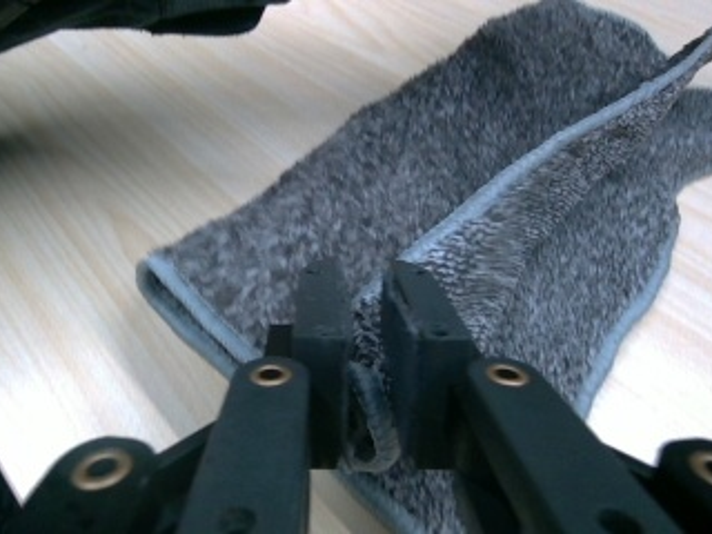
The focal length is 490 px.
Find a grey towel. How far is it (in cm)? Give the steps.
Pixel: (515, 119)
Edge pixels: (404, 88), (626, 331)
Size in pixels = sqrt((626 - 404)**2 + (331 - 88)**2) = 329 px
True size ~ 13.9 cm
Depth = focal length * true size / size in pixels = 490 * 13.9 / 329 = 20.7 cm
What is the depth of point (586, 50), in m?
0.237
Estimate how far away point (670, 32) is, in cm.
30.9
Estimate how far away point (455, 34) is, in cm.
28.3
